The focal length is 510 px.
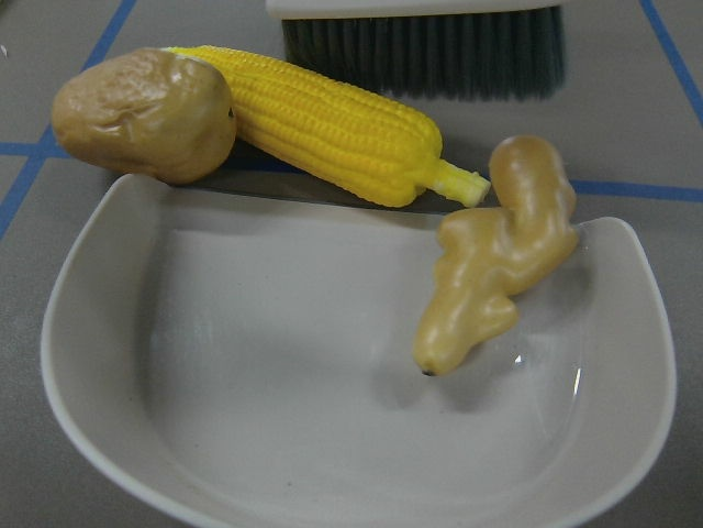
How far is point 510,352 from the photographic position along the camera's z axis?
22.3 cm

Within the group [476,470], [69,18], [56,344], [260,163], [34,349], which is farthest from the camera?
[69,18]

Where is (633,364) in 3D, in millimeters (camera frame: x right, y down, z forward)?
(105, 36, 190)

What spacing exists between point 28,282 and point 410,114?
7.73 inches

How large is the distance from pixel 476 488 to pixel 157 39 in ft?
1.119

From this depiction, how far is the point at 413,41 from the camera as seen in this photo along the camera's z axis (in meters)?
0.253

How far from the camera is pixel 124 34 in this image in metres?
0.354

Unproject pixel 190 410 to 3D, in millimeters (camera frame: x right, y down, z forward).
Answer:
(-65, 58, 205)

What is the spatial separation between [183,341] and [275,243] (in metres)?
0.064

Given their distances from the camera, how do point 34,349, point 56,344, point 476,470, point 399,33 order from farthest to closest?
point 399,33
point 34,349
point 476,470
point 56,344

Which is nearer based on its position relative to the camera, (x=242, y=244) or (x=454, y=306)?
(x=454, y=306)

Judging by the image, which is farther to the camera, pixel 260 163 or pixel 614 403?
pixel 260 163

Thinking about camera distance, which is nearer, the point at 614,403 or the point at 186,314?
the point at 614,403

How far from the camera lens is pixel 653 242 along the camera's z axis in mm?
262

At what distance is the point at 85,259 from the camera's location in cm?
20.1

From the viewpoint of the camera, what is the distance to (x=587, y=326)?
0.229 meters

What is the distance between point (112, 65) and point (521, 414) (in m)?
0.243

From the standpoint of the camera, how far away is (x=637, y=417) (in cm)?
17.4

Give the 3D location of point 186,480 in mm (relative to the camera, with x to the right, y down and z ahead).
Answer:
(-62, 79, 190)

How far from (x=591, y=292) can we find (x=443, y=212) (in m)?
0.081

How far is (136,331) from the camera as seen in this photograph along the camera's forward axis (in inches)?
8.82

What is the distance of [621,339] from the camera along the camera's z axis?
204 mm

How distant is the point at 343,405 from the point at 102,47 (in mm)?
296
